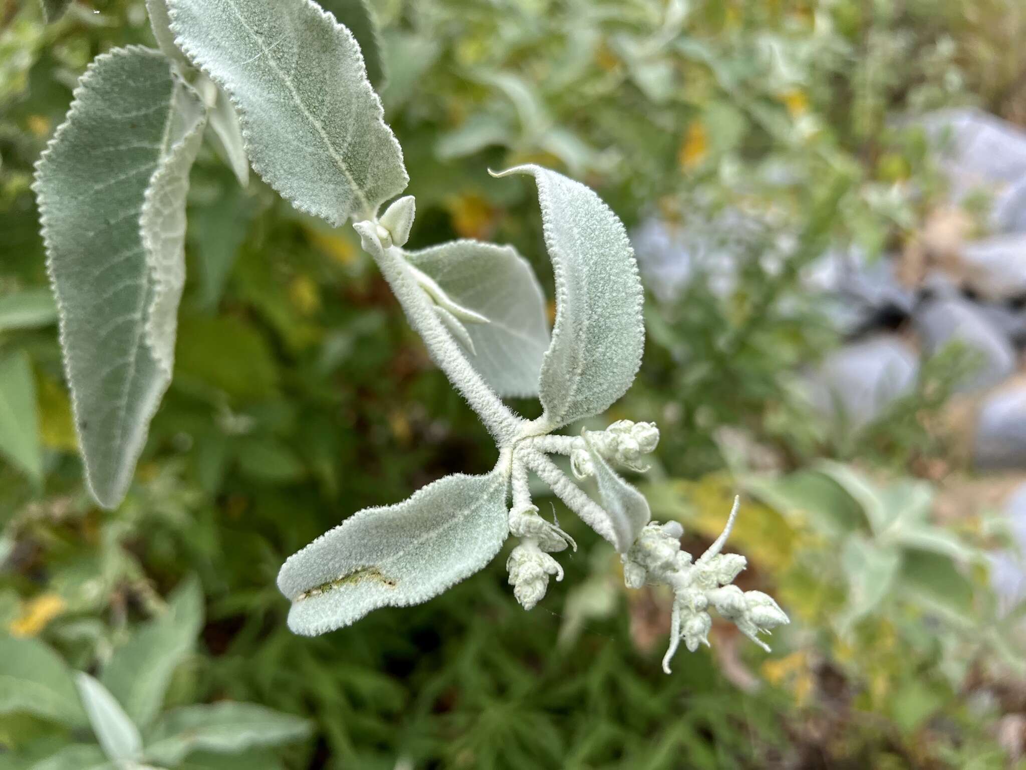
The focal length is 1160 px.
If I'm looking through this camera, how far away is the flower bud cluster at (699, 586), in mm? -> approx. 143 mm
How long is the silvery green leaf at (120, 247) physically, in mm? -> approx. 72 mm
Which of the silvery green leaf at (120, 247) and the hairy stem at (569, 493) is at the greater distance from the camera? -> the silvery green leaf
